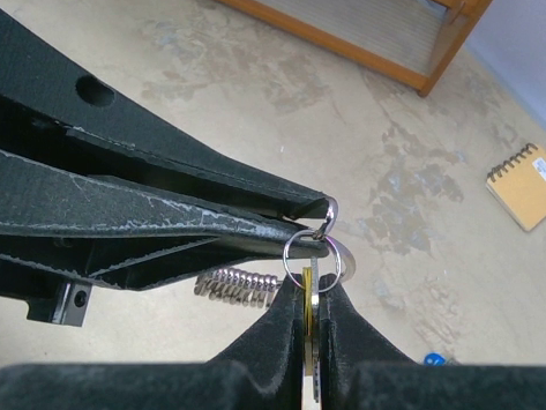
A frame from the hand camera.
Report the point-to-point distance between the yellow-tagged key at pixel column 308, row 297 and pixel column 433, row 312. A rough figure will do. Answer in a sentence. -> Measured point to point, the yellow-tagged key at pixel column 308, row 297 and pixel column 433, row 312 are 16 in apart.
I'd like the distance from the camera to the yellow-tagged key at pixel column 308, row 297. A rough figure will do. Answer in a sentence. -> As far as I can tell, the yellow-tagged key at pixel column 308, row 297 is 5 in from the camera.
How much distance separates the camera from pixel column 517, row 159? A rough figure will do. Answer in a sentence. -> Pixel column 517, row 159 lies at roughly 22 in from the camera.
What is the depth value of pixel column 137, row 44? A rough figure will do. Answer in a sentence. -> In this image, the depth of pixel column 137, row 44 is roughly 22 in.
